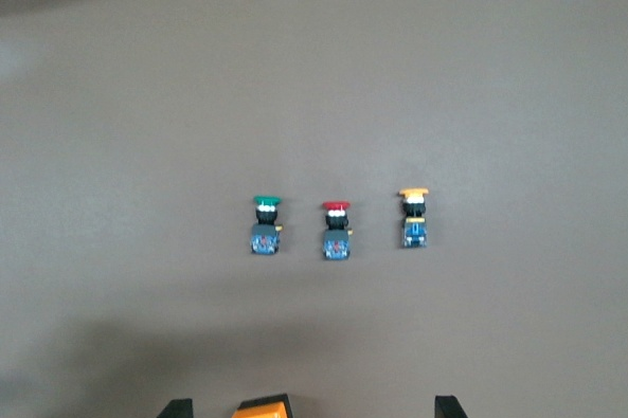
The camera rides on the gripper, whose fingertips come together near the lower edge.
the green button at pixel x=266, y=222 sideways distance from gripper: Left: 88 mm
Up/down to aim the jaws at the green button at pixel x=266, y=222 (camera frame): Up
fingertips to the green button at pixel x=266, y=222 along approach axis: 409 mm
